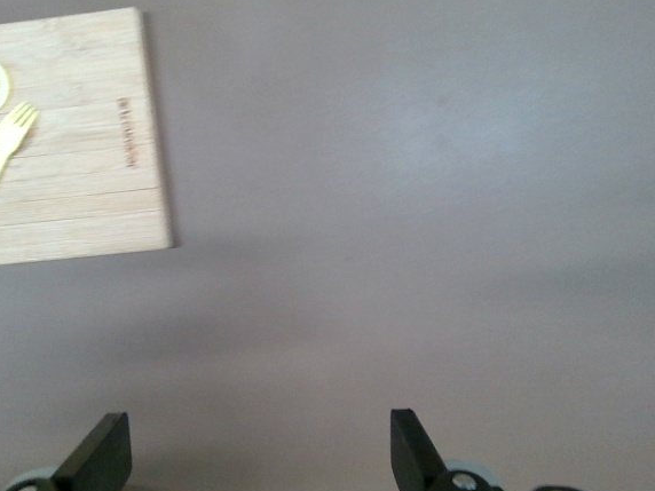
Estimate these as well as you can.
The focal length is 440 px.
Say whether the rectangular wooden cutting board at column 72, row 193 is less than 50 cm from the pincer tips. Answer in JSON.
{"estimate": true}
